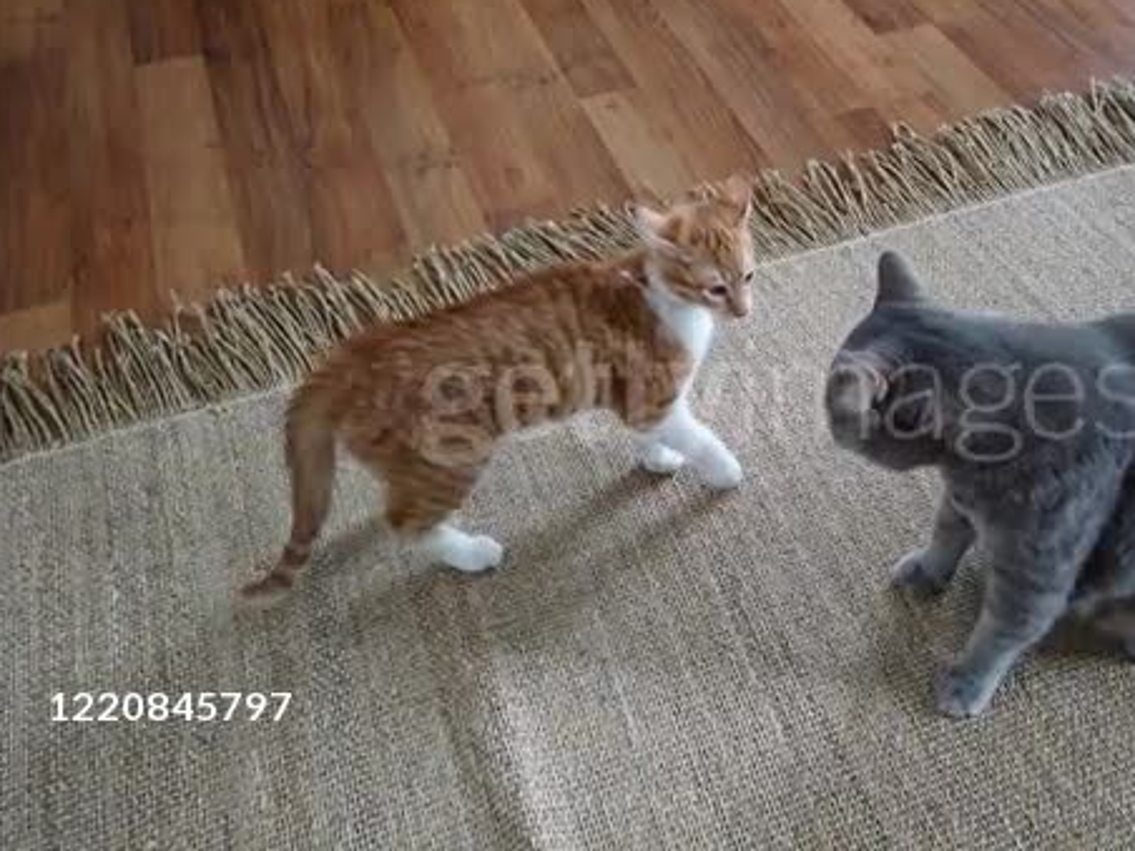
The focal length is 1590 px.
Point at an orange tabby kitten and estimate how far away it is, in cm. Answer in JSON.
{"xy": [523, 380], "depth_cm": 122.8}
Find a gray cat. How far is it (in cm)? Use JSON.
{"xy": [1083, 470], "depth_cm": 108.0}
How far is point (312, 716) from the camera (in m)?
1.251
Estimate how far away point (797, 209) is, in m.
1.691
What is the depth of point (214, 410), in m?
1.479
